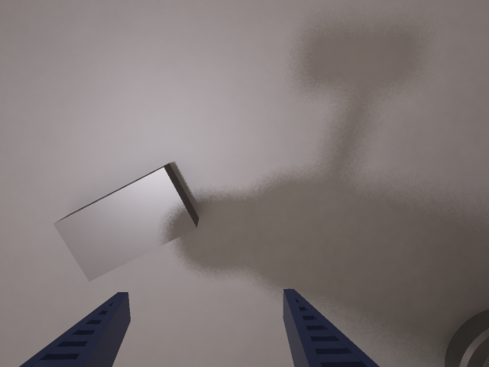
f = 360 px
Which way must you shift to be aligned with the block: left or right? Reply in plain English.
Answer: Left.
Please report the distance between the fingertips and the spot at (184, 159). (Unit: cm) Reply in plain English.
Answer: It's 13.7 cm.
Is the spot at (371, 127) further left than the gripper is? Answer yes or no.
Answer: No.
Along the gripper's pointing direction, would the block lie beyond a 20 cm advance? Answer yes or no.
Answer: No.
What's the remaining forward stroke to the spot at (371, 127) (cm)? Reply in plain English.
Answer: The spot at (371, 127) is 13.2 cm ahead.
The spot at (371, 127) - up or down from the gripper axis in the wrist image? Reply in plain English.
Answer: Camera frame says up.
